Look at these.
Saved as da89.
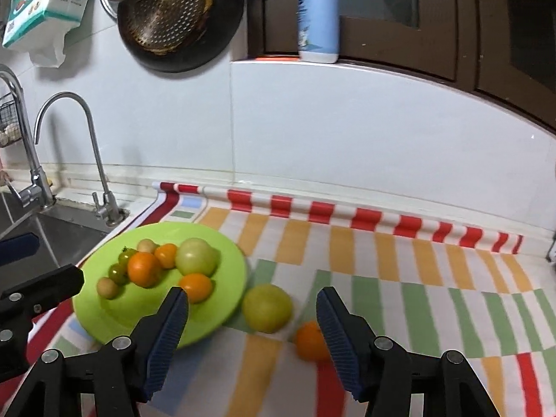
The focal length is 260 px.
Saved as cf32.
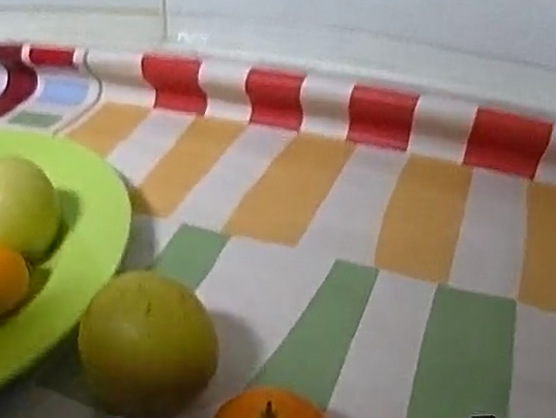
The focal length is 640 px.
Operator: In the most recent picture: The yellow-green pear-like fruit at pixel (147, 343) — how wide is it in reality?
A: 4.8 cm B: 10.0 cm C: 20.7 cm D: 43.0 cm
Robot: A
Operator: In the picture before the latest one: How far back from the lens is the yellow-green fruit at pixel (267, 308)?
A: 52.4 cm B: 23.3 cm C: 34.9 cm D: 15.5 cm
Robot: B
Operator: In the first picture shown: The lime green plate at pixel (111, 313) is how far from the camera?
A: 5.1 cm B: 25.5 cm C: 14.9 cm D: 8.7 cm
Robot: B
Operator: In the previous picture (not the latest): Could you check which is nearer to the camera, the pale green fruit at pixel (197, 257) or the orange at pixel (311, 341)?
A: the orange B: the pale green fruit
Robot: A
